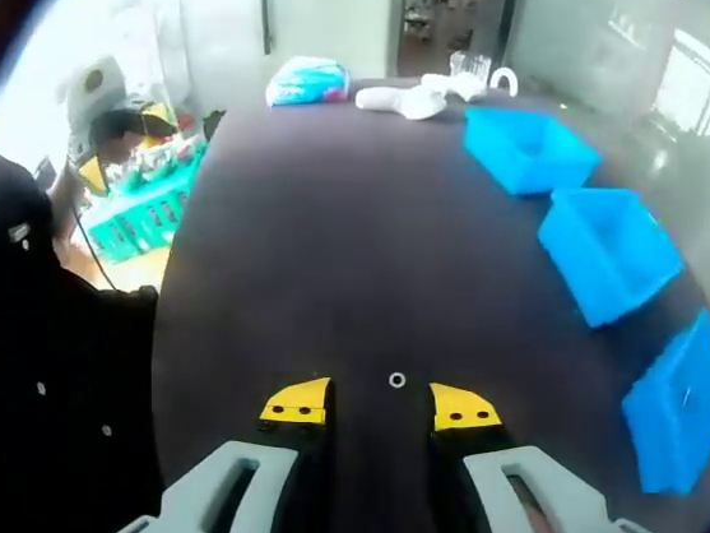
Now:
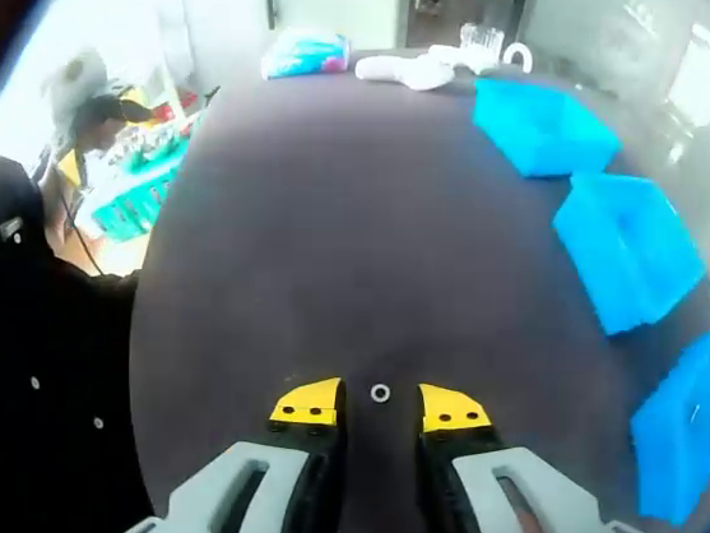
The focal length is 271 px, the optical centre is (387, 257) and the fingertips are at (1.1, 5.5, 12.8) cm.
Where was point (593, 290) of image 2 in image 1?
[576, 290]
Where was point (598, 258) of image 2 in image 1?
[580, 262]
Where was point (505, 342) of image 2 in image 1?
[497, 339]
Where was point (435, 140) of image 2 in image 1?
[431, 166]
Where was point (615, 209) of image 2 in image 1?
[594, 219]
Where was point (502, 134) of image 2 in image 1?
[491, 157]
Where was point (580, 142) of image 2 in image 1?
[561, 161]
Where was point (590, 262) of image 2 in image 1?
[573, 266]
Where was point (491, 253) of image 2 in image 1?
[483, 263]
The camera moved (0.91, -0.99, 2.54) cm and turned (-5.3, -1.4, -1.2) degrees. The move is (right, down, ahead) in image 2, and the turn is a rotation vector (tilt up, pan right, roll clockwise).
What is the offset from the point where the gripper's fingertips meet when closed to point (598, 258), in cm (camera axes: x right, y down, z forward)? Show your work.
In image 1: (580, 262)
Lens distortion: too large to triangulate
Depth by eye ≈ 15.0 cm
Right of the camera ≈ 15.1 cm
Down from the camera ≈ 0.1 cm
From the fingertips = (right, down, depth) - fingertips = (15.1, 0.1, 15.0) - (1.1, 5.5, 12.8) = (14.0, -5.4, 2.2) cm
Between the fingers? no
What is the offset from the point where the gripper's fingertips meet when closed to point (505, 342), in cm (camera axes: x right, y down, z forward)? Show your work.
In image 1: (497, 339)
Lens distortion: noticeable, but triangulation still works here
With the camera's turn undone = (497, 339) rotated by (5.3, 1.4, 1.2) degrees = (501, 315)
Disparity in y = 315 - 342 = -27 px
Pixels from centre = 315 - 257 = 58 px
Depth = (focal length × move down - pixels from centre × move ahead) / disparity = (271 × (-0.99) - 58 × 2.54) / (-27) = (-268.29 - 147.32) / (-27) = -415.61 / (-27) = 15.4 cm
Right of the camera ≈ 7.5 cm
Down from the camera ≈ 5.4 cm
From the fingertips = (right, down, depth) - fingertips = (7.5, 5.4, 15.4) - (1.1, 5.5, 12.8) = (6.4, -0.1, 2.6) cm
Between the fingers? no
